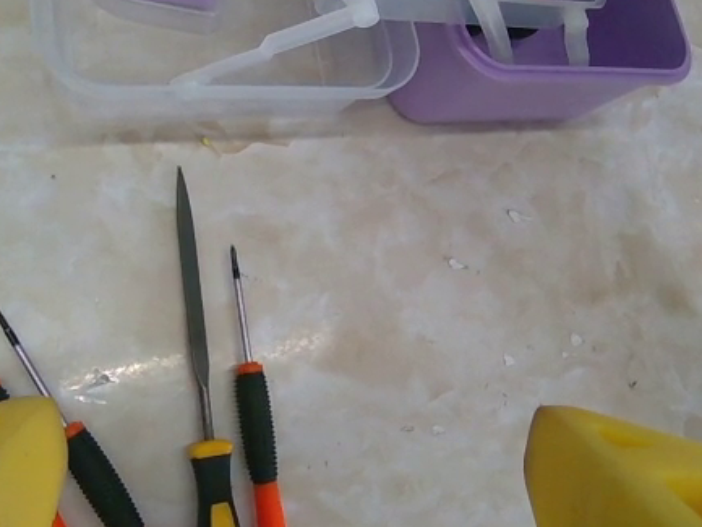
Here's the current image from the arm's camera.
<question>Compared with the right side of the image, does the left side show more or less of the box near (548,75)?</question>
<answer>less</answer>
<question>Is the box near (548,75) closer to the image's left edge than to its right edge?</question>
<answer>no</answer>
